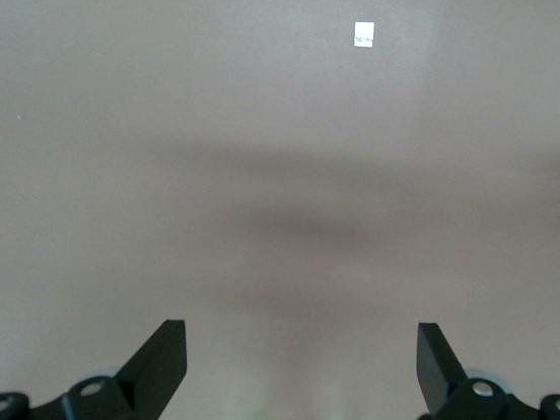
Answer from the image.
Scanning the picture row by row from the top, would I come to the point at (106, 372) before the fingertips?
No.

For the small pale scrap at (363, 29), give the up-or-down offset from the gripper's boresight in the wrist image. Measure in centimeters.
Move 22.5 centimetres up.

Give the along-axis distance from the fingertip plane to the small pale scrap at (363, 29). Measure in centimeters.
35.8 centimetres in the pointing direction.

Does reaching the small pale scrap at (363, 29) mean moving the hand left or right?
Right, I think.

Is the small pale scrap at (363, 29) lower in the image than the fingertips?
No.

